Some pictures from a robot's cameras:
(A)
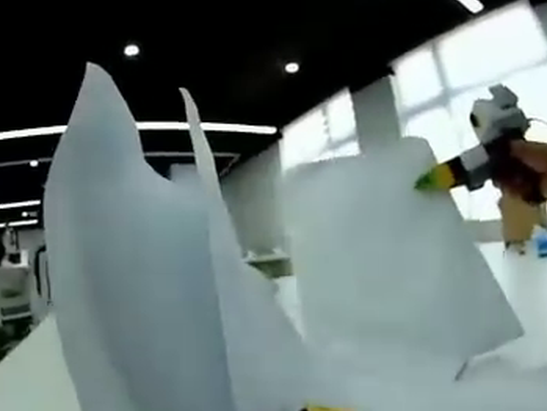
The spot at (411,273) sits 0.349 m from the camera.
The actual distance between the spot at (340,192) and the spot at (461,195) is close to 2.693 m.
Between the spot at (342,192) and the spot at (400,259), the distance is 0.107 m.
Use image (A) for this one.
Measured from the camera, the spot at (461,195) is 2.584 m away.
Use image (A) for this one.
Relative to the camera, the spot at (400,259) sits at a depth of 0.358 m.
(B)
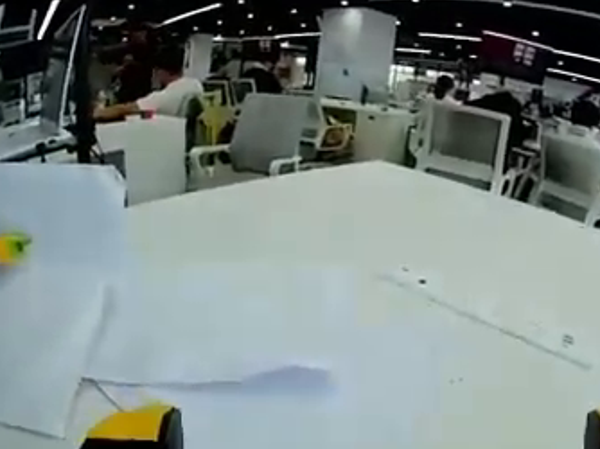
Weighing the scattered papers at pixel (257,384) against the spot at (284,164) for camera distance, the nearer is the scattered papers at pixel (257,384).
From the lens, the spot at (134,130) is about 1.989 m away.
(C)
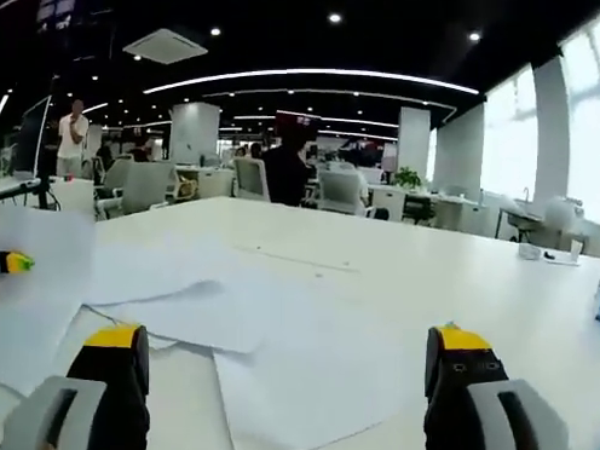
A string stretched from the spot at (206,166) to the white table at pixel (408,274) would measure 4.671 m.
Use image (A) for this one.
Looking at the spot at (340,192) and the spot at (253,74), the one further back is the spot at (253,74).
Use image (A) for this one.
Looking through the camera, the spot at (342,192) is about 0.397 m away.
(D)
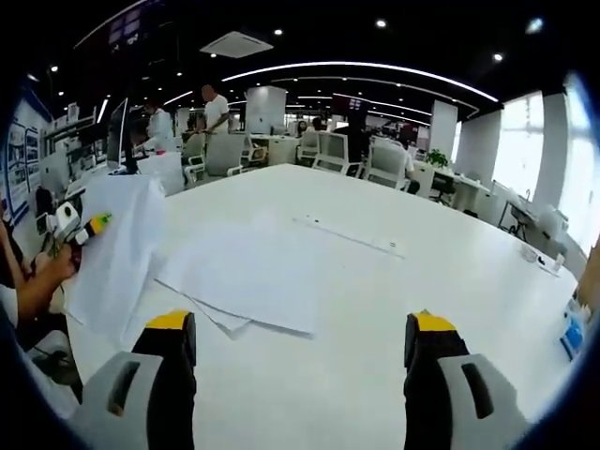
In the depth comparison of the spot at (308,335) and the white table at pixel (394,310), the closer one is the spot at (308,335).
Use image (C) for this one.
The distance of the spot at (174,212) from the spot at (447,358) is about 0.914 m.
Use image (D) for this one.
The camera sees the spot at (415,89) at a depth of 3.548 m.
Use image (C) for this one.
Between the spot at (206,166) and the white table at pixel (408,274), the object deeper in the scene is the spot at (206,166).
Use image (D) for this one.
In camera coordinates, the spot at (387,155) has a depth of 2.076 m.
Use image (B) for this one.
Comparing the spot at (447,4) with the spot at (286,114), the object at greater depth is the spot at (447,4).
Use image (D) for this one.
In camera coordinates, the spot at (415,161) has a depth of 2.520 m.
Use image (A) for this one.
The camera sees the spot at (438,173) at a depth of 0.361 m.
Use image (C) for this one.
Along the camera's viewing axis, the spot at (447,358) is 0.077 m out.
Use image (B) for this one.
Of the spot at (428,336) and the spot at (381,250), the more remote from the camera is the spot at (381,250).
